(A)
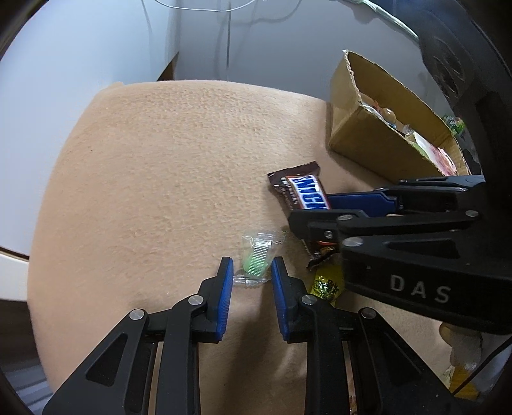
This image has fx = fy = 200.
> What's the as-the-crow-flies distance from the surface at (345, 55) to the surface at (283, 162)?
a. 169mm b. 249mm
a.
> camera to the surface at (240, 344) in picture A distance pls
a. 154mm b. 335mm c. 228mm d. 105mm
d.
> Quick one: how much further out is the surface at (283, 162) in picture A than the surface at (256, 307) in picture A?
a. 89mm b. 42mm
b.
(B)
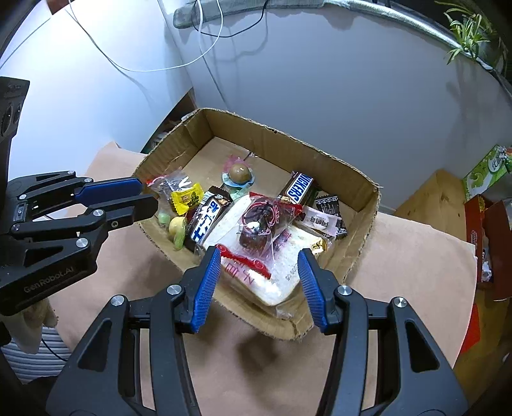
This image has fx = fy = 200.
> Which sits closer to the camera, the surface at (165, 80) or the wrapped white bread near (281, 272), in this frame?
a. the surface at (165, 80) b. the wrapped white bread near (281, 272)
b.
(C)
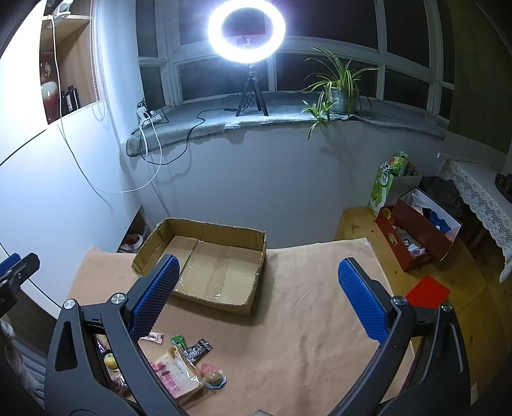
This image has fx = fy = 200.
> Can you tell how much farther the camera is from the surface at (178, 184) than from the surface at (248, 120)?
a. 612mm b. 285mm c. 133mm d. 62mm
c.
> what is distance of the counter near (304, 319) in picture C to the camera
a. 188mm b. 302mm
b.
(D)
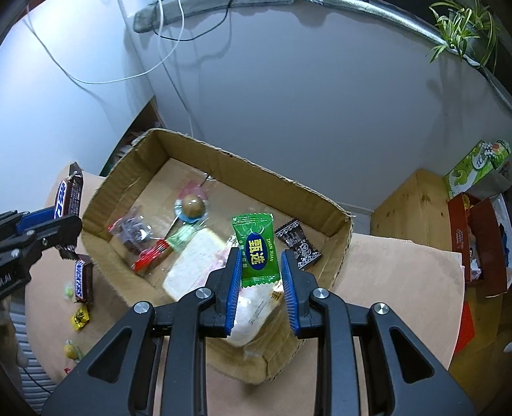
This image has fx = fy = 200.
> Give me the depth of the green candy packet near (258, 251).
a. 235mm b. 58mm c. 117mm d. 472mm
c.
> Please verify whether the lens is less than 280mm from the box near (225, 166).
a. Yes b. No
a.
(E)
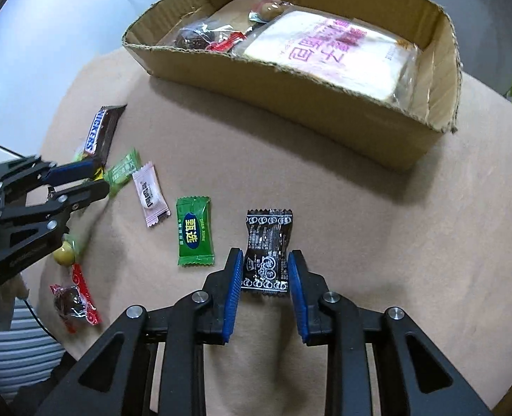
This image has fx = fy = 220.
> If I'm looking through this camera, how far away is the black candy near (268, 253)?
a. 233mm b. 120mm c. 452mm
b.
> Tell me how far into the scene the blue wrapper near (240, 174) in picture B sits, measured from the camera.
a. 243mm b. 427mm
a.
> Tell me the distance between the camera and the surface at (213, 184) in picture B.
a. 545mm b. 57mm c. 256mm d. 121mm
c.
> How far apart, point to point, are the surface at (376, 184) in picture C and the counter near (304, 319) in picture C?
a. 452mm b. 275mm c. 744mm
c.
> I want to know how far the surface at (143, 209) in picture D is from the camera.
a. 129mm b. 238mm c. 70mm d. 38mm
b.
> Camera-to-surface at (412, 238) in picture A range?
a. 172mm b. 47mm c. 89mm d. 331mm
b.
